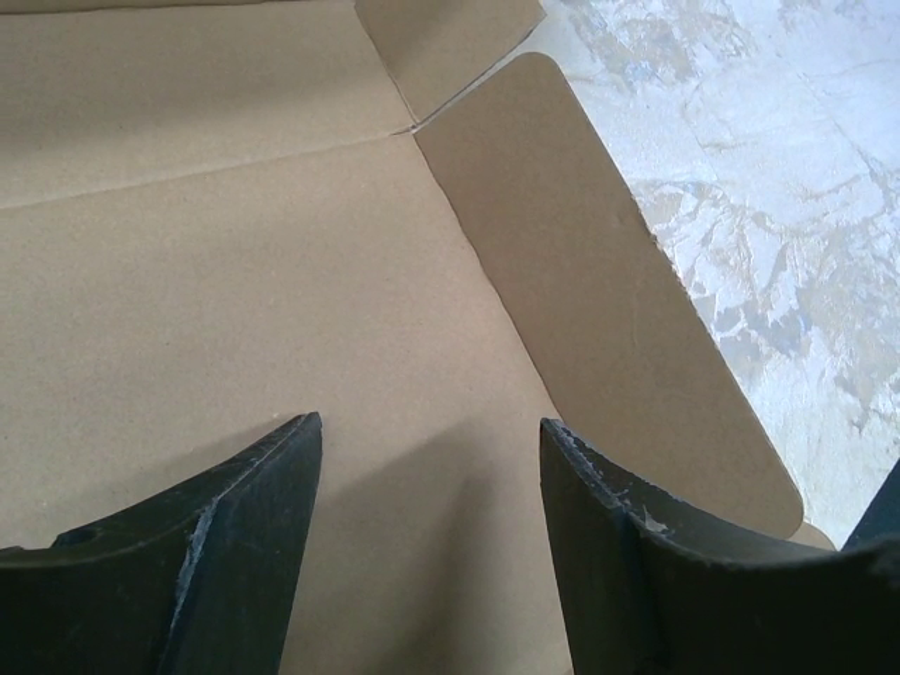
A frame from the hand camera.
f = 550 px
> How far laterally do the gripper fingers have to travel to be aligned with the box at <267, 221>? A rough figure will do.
Left by 5 centimetres.
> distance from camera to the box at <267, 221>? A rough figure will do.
Around 17 centimetres.
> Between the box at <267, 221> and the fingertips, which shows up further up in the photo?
The box at <267, 221>.
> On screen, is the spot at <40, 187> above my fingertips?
Yes.
